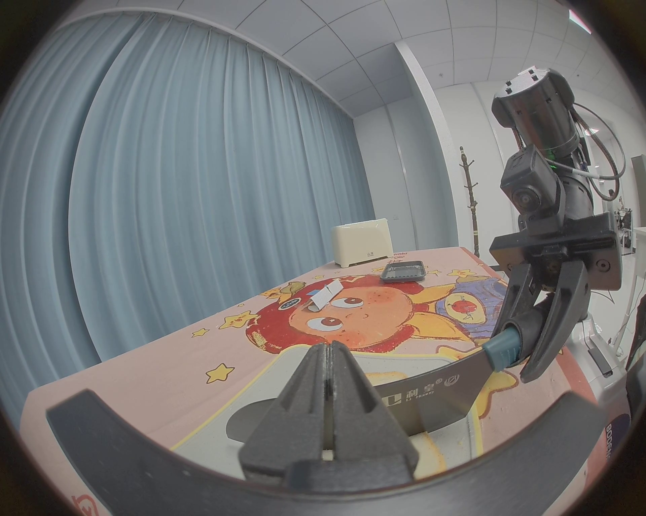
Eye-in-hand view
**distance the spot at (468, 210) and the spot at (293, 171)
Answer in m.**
about 2.101 meters

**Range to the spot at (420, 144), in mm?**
about 2080 millimeters

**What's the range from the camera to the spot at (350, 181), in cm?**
about 214.8 centimeters

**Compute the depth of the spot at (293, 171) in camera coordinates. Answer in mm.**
about 1317 millimeters

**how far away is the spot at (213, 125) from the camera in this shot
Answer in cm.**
about 78.2 centimeters

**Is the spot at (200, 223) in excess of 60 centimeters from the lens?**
yep

